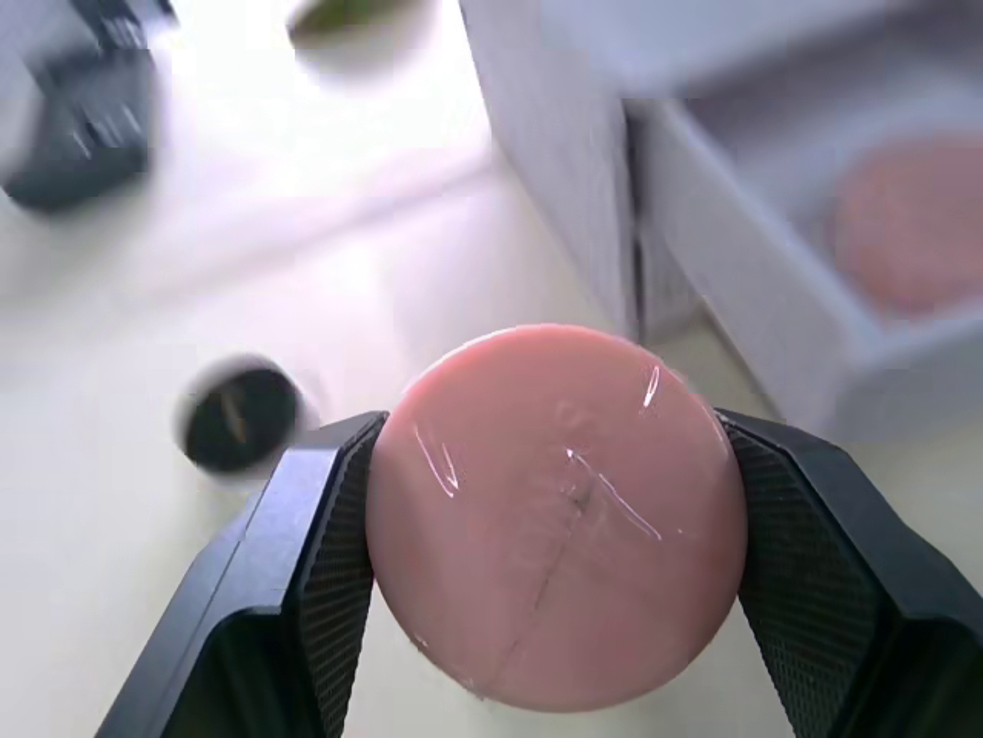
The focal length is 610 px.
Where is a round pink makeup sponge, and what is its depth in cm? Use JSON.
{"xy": [558, 526], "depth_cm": 7.9}
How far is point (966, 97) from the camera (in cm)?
19.7
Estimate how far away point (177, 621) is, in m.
0.056
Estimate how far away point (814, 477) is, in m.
0.069
